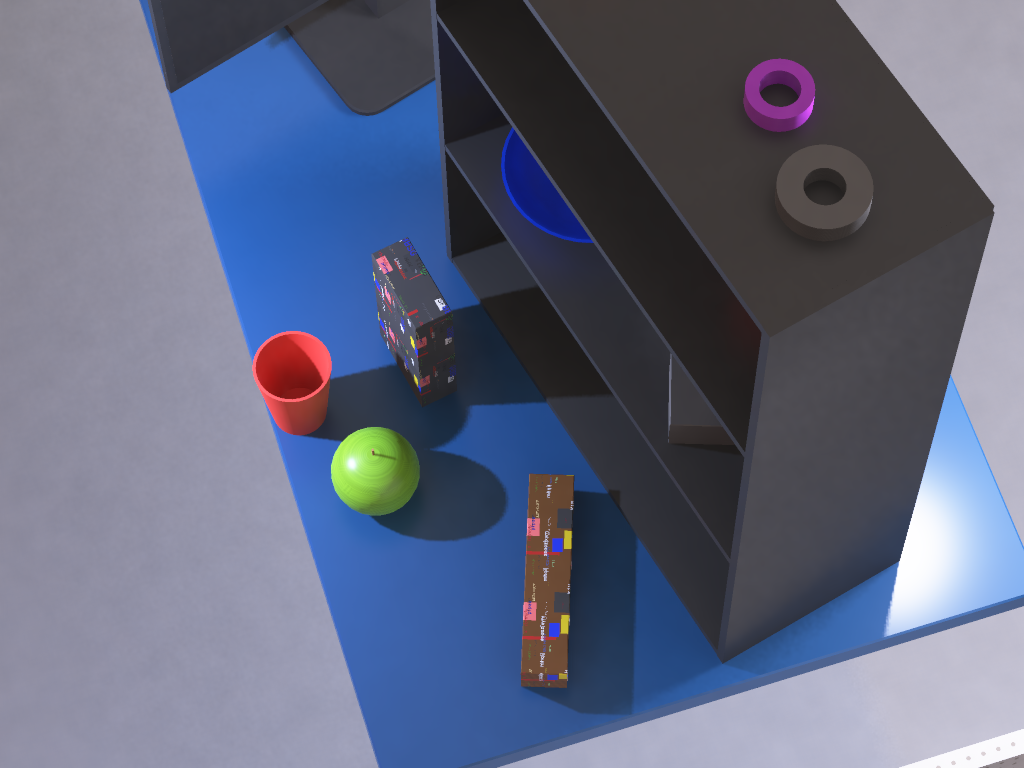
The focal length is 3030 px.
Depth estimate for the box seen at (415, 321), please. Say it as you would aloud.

Two hundred eighty centimetres

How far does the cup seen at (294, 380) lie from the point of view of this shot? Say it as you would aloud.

Two hundred ninety-four centimetres

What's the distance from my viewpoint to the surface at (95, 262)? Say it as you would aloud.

Four hundred seven centimetres

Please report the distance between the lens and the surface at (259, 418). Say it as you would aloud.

Three hundred ninety-six centimetres

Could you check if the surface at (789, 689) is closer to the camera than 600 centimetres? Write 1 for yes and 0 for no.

1

